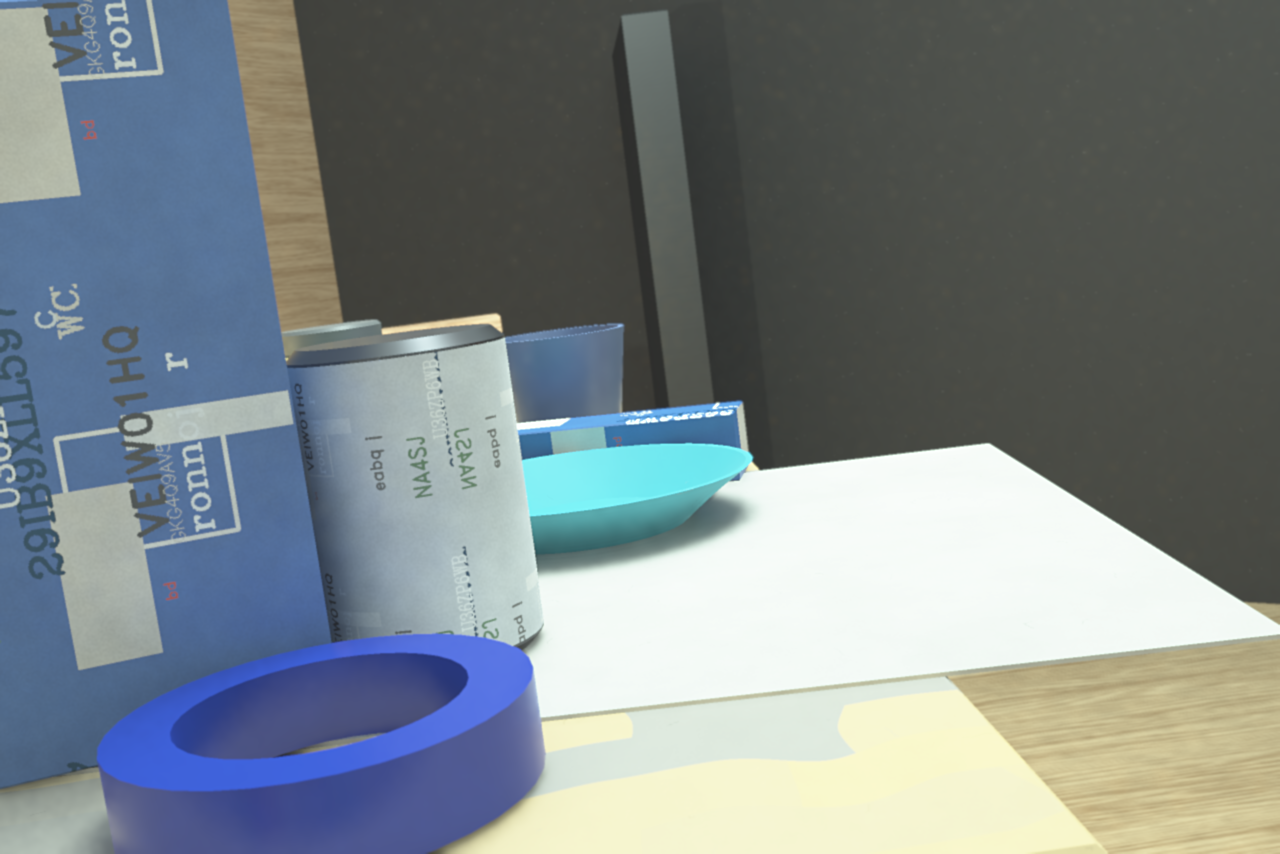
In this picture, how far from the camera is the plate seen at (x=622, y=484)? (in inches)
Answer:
27.0
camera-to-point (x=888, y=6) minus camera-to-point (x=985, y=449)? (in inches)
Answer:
95.7
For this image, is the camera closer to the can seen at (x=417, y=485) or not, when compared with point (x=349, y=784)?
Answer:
nope
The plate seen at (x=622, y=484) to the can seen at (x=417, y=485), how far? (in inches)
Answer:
10.9
